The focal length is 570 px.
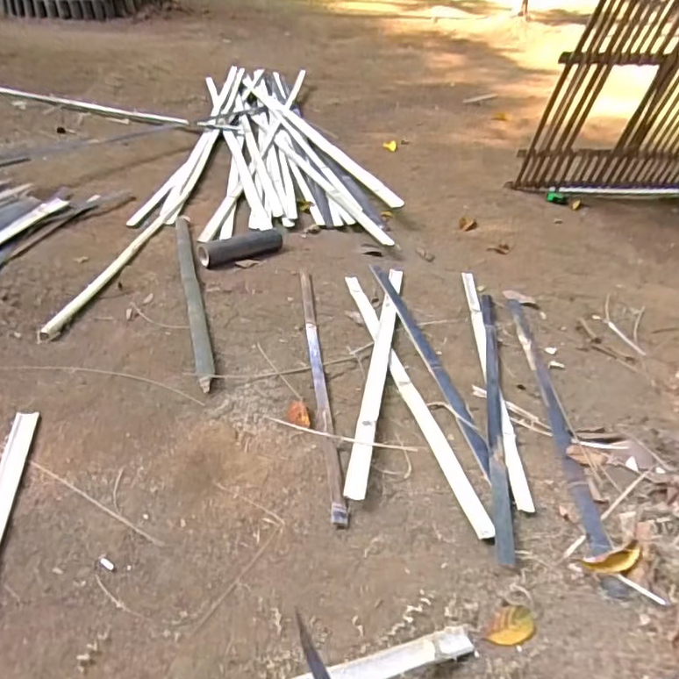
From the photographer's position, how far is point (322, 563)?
904mm

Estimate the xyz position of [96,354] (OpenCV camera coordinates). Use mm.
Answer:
(-546, 35, 1282)

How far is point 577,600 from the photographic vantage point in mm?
876

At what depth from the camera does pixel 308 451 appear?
1091mm

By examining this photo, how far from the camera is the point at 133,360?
4.177 feet

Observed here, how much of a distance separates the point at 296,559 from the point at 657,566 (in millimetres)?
568

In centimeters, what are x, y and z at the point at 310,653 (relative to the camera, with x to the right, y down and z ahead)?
(-3.1, 33.6, 60.8)

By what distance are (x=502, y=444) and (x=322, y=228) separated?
1.109 m

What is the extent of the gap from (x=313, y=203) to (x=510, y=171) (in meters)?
1.127

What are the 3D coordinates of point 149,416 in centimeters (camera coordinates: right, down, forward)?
(-37.7, 15.2, 113.0)

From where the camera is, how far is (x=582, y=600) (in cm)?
87.5

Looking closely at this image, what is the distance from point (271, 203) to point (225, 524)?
1419 millimetres

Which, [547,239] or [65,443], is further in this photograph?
[547,239]

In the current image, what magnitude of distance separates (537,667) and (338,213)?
1588mm

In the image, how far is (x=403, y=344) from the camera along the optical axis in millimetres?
1413

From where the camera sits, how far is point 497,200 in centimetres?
241.7

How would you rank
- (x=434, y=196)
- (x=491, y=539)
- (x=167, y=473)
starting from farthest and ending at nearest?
1. (x=434, y=196)
2. (x=167, y=473)
3. (x=491, y=539)

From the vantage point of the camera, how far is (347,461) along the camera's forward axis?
1.060m

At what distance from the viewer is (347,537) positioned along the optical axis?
94.0 centimetres

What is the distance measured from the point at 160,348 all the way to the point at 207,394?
204 mm

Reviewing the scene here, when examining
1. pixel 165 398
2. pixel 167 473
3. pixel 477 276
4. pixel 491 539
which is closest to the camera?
pixel 491 539

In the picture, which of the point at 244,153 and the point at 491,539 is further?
the point at 244,153

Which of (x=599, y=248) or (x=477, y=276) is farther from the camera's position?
(x=599, y=248)
